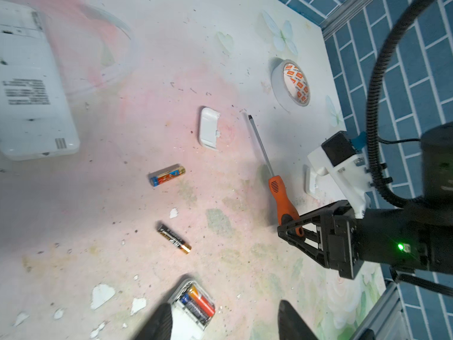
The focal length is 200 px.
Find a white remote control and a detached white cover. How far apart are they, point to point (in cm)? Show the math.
White remote control: at (189, 330), depth ~ 22.7 cm
Detached white cover: at (208, 132), depth ~ 28.6 cm
Offset across the image ~ 22.7 cm
Depth offset = 28.6 - 22.7 = 5.9 cm
Straight-line distance = sqrt(offset across the image**2 + depth offset**2) = sqrt(22.7**2 + 5.9**2) = 23.5 cm
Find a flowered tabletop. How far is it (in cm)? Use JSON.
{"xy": [130, 216], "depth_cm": 21.2}
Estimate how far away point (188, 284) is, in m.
0.228
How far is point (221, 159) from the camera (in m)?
0.292
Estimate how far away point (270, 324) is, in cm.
29.3
